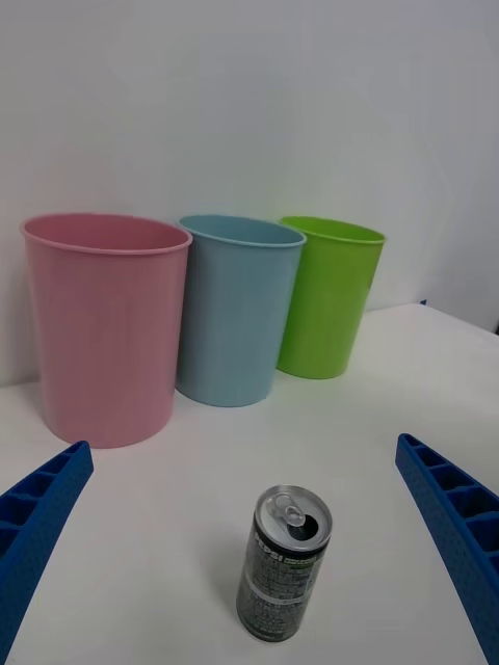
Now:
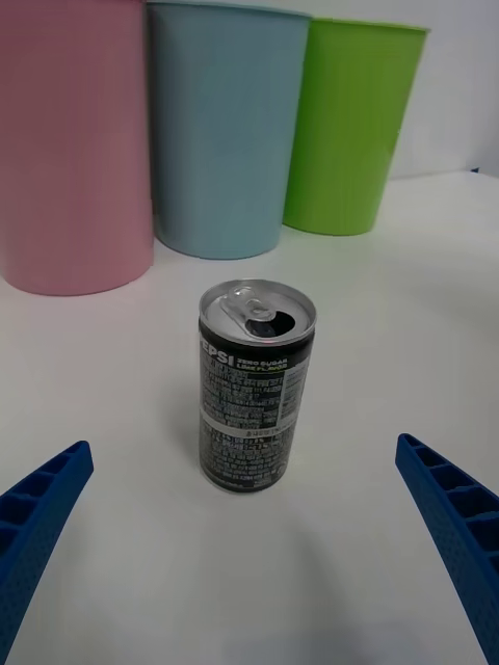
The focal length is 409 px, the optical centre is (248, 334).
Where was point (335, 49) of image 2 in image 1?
[320, 252]
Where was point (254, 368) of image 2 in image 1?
[295, 563]
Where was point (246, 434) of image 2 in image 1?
[283, 602]
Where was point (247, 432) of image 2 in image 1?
[284, 601]
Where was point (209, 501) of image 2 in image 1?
[249, 650]
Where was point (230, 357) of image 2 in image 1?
[280, 556]
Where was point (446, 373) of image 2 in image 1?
[412, 523]
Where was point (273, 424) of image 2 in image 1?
[302, 594]
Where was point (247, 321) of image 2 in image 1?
[287, 525]
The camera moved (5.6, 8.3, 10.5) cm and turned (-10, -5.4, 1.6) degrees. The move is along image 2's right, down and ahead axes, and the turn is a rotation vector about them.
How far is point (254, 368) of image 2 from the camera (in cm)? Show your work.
In image 1: (295, 563)
Lens distortion: small
Without the rotation = (295, 563) rotated by (10, 5.4, -1.6) degrees = (335, 478)
Disparity in y = 478 - 368 = 110 px
Pixels from centre = 478 - 334 = 144 px
Depth = (focal length * move down - pixels from centre * move ahead) / disparity = (409 * 8.3 - 144 * 10.5) / 110 = (3394.7 - 1512) / 110 = 1882.7 / 110 = 17.1 cm
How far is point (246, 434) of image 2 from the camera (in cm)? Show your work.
In image 1: (283, 602)
Lens distortion: small
Without the rotation = (283, 602) rotated by (10, 5.4, -1.6) degrees = (323, 511)
Disparity in x = 323 - 246 = 77 px
Pixels from centre = 323 - 248 = 75 px
Depth = (focal length * move right - pixels from centre * move ahead) / disparity = (409 * 5.6 - 75 * 10.5) / 77 = (2290.4 - 787.5) / 77 = 1502.9 / 77 = 19.5 cm
